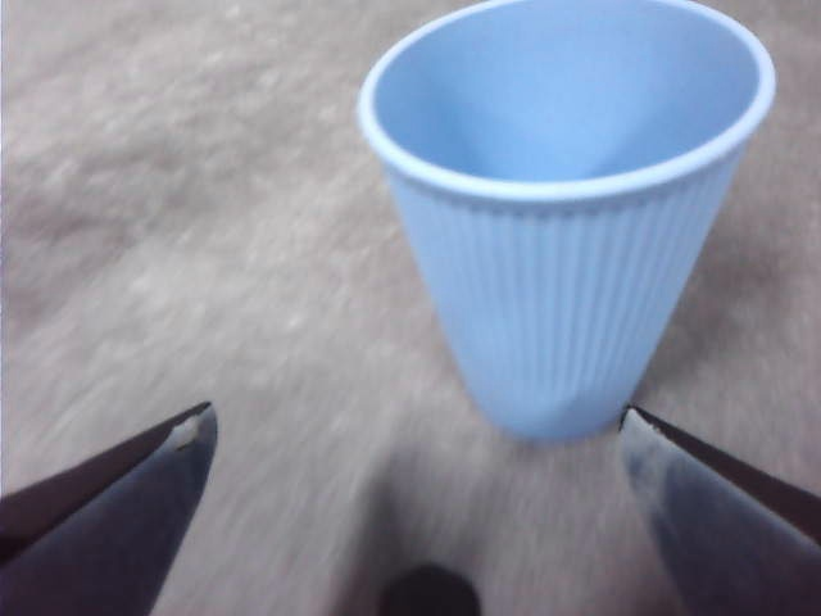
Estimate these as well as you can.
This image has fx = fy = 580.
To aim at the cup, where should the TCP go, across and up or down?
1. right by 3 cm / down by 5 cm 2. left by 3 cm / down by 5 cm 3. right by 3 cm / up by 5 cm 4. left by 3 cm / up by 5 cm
3

